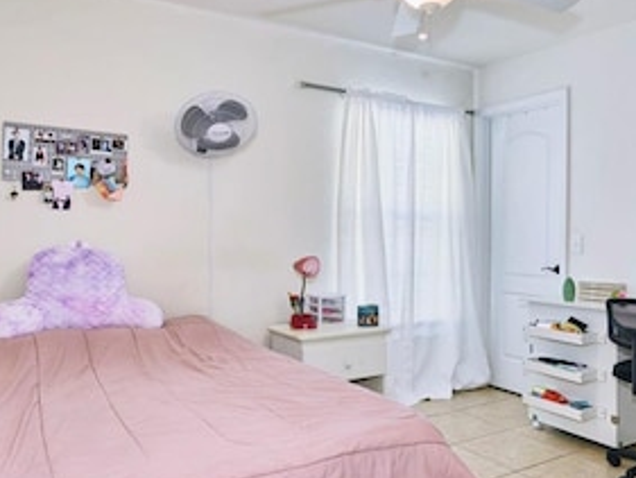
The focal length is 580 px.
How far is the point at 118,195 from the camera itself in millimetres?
3194

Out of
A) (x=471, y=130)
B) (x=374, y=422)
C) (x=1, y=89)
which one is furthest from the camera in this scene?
(x=471, y=130)

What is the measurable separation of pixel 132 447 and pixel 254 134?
2.25 metres

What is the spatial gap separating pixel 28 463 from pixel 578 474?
2.50 metres

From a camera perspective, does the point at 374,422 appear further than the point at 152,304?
No

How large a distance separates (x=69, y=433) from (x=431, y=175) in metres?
3.09

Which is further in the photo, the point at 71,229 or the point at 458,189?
the point at 458,189

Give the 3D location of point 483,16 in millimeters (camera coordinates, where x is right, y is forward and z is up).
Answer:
(983, 3334, 1305)

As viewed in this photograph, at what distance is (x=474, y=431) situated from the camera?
3.43 meters

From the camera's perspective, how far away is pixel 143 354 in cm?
253

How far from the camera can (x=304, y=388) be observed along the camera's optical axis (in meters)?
2.01

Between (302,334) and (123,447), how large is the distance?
1.82m

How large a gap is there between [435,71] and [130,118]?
224 centimetres

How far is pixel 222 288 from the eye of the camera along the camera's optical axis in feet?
11.5

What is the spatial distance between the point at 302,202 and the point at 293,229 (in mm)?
186

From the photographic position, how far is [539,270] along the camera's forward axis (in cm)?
398

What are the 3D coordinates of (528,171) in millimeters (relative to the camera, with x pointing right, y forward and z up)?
(1525, 4065, 490)

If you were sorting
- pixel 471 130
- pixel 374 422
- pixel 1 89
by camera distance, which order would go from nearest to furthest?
1. pixel 374 422
2. pixel 1 89
3. pixel 471 130

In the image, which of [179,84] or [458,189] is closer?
[179,84]

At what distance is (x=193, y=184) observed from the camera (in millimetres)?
3413

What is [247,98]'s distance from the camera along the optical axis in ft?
11.7

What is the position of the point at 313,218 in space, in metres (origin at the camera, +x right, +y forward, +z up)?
(-0.01, 3.80, 0.14)

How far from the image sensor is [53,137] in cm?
304
